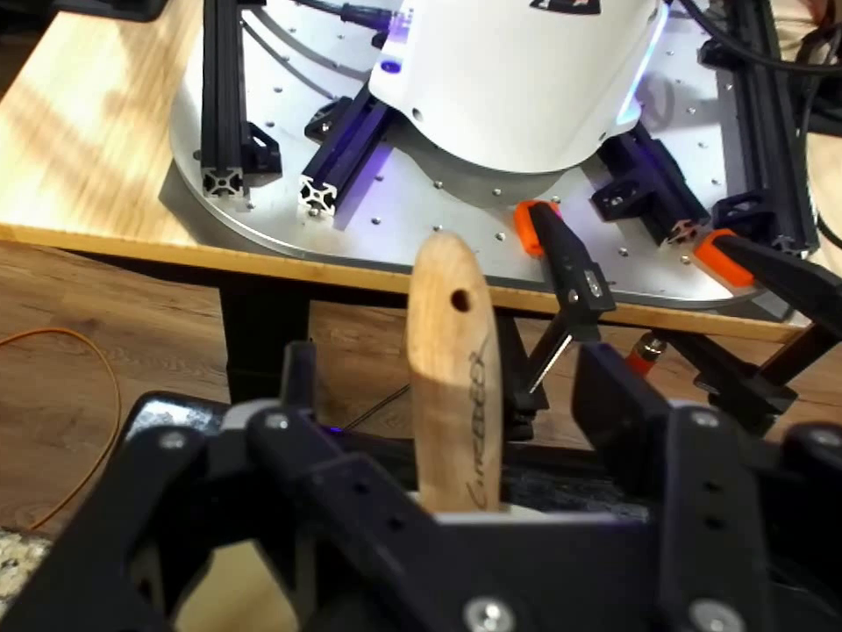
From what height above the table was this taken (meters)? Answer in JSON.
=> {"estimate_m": 0.307}
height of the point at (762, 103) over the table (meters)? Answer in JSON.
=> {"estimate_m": 0.034}
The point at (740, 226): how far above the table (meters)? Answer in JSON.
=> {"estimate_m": 0.018}
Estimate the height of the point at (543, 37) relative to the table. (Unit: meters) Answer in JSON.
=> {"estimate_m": 0.118}
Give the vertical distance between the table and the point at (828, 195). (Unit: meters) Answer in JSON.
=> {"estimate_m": 0.000}
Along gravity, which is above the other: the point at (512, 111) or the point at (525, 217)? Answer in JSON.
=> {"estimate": "point at (512, 111)"}
